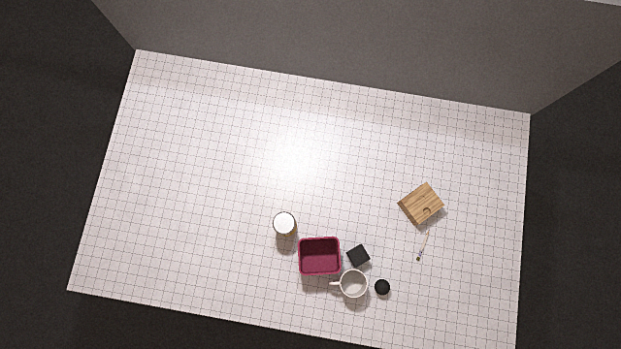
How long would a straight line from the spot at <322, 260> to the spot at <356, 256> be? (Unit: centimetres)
About 11 centimetres.

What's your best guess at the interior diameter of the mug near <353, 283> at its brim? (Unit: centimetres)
About 7 centimetres.

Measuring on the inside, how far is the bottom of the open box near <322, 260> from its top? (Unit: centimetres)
About 9 centimetres.

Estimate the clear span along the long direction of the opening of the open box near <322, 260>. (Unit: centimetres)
About 11 centimetres.

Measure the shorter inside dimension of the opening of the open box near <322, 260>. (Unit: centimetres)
About 10 centimetres.

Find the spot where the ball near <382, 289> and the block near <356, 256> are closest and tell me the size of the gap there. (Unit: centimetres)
About 7 centimetres.

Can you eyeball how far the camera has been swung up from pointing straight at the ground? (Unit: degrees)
About 12°.

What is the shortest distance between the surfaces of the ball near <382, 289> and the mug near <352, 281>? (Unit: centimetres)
About 3 centimetres.

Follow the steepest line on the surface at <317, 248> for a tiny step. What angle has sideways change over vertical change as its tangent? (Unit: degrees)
About 90°.

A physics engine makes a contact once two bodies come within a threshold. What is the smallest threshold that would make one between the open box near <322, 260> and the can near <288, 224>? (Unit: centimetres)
About 3 centimetres.

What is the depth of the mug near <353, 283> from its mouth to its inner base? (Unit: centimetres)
About 8 centimetres.

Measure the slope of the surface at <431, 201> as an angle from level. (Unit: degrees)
About 0°.

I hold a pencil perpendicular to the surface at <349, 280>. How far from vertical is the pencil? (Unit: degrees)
About 0°.

